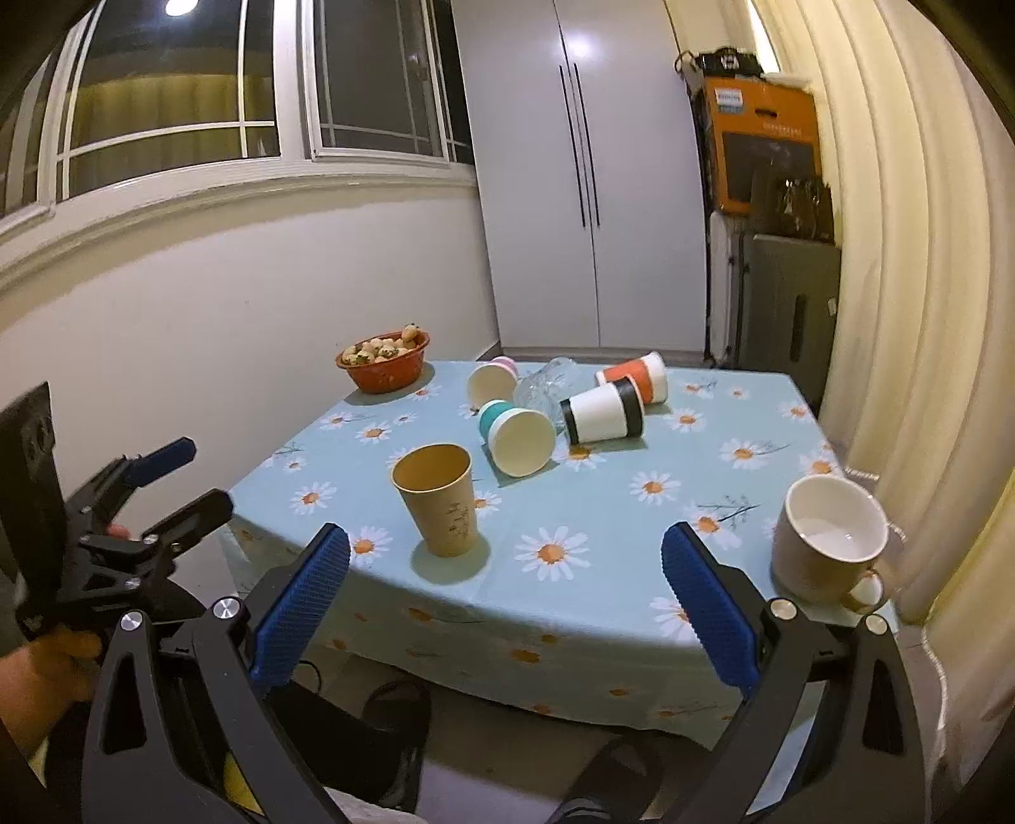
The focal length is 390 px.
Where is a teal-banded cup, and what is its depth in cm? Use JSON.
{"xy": [519, 436], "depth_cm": 41.5}
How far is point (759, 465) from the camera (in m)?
0.375
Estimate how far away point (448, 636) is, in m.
0.333
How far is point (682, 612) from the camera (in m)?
0.249
